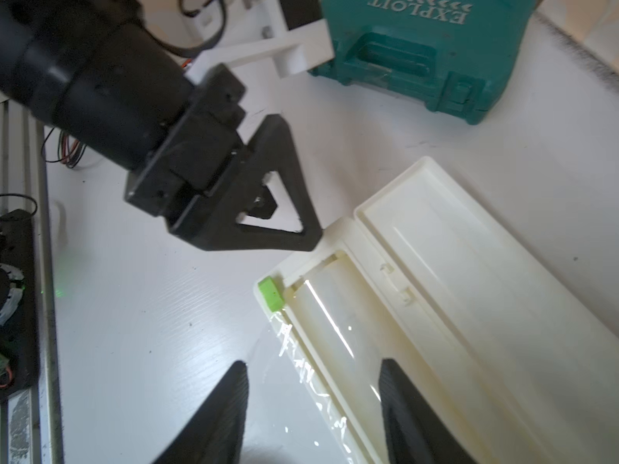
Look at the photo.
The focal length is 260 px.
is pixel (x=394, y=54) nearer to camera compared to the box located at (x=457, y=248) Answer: no
